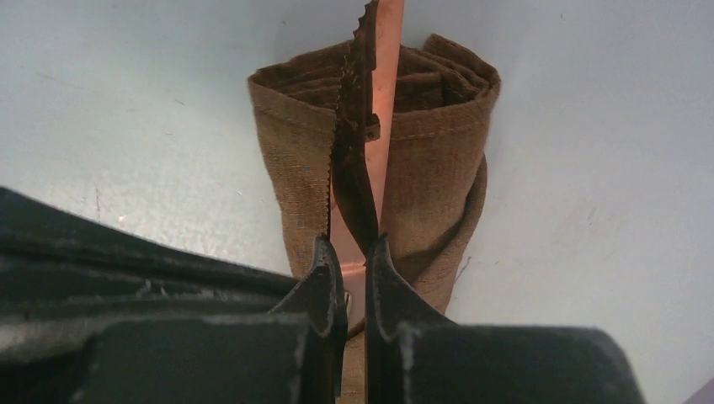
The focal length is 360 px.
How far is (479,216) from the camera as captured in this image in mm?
199

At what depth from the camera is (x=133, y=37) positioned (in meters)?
0.156

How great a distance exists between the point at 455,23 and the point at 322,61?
0.207 feet

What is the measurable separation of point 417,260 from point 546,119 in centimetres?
9.8

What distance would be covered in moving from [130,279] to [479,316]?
21.3 cm

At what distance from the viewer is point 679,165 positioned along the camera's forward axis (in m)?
0.202

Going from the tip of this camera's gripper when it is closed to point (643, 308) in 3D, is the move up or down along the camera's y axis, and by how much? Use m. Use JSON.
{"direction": "down", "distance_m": 0.056}

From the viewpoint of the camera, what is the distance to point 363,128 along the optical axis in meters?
0.114

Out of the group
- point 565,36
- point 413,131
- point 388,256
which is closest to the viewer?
point 388,256

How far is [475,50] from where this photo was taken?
6.65 inches

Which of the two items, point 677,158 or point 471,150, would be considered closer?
point 471,150

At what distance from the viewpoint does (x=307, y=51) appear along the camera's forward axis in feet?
0.538

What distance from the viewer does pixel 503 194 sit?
0.202m

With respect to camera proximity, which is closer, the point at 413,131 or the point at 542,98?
the point at 413,131

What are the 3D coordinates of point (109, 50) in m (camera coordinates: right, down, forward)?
(-0.110, -0.067, 0.158)

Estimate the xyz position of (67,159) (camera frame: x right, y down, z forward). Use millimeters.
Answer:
(-144, -21, 176)

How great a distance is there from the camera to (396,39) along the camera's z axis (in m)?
0.109

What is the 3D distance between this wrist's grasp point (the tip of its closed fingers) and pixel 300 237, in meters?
0.046

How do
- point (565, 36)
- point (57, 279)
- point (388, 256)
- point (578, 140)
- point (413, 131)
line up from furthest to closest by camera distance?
point (578, 140)
point (565, 36)
point (413, 131)
point (388, 256)
point (57, 279)

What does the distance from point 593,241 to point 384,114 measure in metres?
0.177

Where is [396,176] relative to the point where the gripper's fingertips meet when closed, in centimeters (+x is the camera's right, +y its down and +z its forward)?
(1.7, -2.8, 0.5)

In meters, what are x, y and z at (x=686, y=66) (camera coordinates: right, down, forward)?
(0.162, -0.068, 0.179)

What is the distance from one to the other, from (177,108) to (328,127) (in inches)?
3.06

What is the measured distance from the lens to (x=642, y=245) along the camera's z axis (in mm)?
223

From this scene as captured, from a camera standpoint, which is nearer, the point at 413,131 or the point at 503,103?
the point at 413,131

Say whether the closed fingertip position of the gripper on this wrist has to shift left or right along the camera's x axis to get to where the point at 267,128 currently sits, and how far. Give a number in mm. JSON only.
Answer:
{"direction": "left", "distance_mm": 39}

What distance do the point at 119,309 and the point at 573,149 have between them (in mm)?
209
